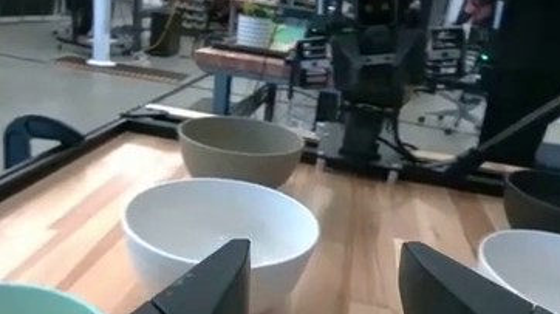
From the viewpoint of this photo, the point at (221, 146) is 26.5 inches away.
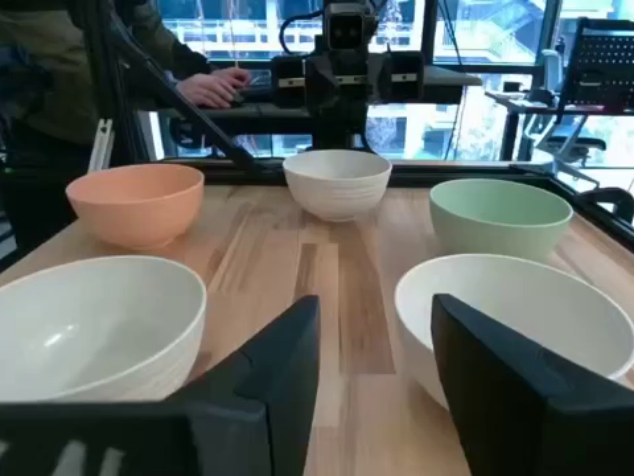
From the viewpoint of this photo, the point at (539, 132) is 124.7 inches away.
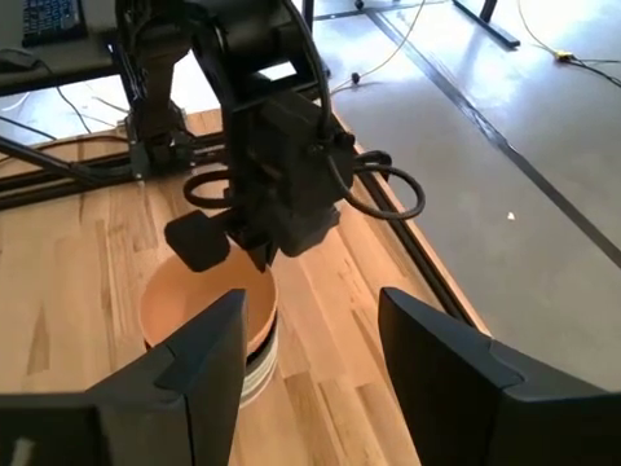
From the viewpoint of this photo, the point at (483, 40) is 126.7 inches away.
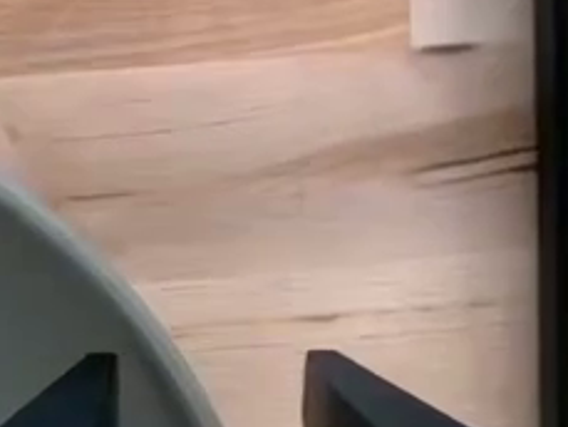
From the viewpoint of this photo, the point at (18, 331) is 6.3 inches away.
